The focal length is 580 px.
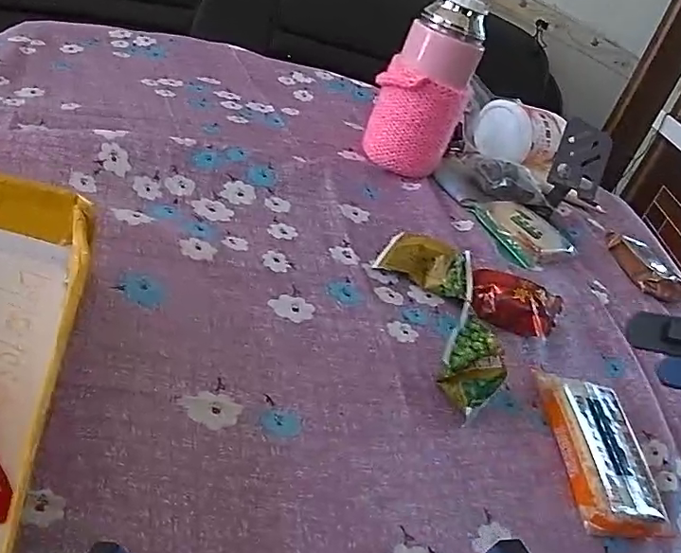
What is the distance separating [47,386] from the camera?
0.591ft

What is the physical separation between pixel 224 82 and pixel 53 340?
43.1 centimetres

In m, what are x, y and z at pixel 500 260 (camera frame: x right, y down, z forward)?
(0.129, -0.016, 0.465)

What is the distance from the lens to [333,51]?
4.804 ft

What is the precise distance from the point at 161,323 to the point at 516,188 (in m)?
0.416

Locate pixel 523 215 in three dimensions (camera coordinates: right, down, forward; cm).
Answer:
(17.5, -6.4, 54.7)

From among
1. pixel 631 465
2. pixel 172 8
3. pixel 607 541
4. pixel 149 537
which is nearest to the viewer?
pixel 149 537

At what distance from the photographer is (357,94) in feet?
2.267

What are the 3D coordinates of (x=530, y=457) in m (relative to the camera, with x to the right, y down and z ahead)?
(0.108, 0.098, 0.305)

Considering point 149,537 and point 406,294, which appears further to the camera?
point 406,294

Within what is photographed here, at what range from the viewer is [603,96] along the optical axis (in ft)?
6.007

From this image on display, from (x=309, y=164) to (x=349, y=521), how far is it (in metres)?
0.298

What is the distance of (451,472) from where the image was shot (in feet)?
0.902

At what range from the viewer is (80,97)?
1.566 feet

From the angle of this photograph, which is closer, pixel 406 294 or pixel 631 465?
pixel 631 465

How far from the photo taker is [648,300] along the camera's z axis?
0.541 meters

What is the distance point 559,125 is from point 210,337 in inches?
21.97

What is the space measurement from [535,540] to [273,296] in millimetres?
195

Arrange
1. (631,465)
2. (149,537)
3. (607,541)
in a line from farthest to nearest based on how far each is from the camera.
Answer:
(631,465), (607,541), (149,537)

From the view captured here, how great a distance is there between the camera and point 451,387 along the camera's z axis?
1.023 feet

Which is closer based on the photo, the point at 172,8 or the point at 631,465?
the point at 631,465

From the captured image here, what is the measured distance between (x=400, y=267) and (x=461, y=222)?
5.37 inches

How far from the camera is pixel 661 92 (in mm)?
1534
